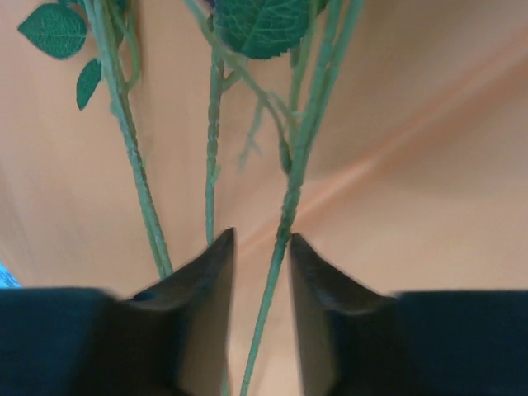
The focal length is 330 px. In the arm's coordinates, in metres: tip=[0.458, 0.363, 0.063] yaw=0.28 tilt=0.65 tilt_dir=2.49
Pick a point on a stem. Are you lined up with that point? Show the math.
Stem: at (154, 234)
Where the gripper would land if lowered vertically: (291, 208)
Offset right in the picture ≈ -0.106 m
Offset up in the picture ≈ -0.040 m
Picture right, in the arm's axes = (cos(yaw), sin(yaw)) = (cos(0.28), sin(0.28)) = (0.961, 0.276)
Picture up, in the arm's axes = (-sin(yaw), cos(yaw)) = (-0.276, 0.961)
Move = offset right · picture right + offset up · picture up = -0.106 · (0.961, 0.276) + (-0.040) · (-0.276, 0.961) = (-0.091, -0.068) m
New position = tip + move = (0.458, 0.363) + (-0.091, -0.068) = (0.367, 0.295) m
Distance to move = √((-0.091)² + (-0.068)²) = 0.114 m
Lined up (within 0.02 m)? 0.114 ≥ 0.02, so no
